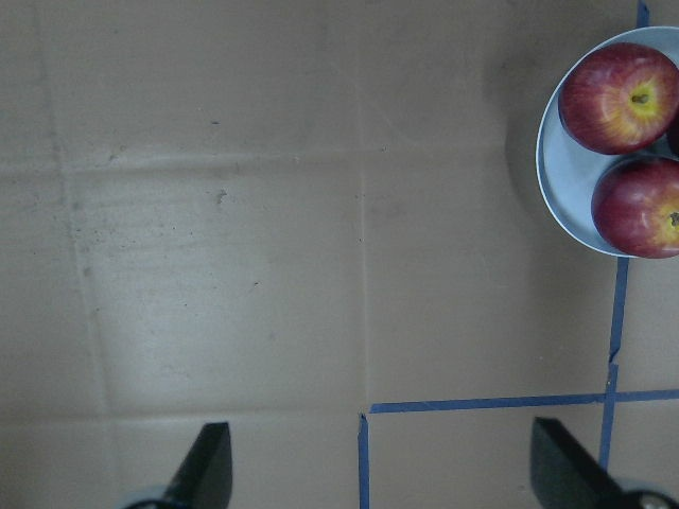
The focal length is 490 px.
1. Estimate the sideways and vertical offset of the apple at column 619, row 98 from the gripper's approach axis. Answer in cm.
Right: 17.5 cm, then up: 14.6 cm.
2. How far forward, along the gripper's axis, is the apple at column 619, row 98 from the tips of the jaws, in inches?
7.5 in.
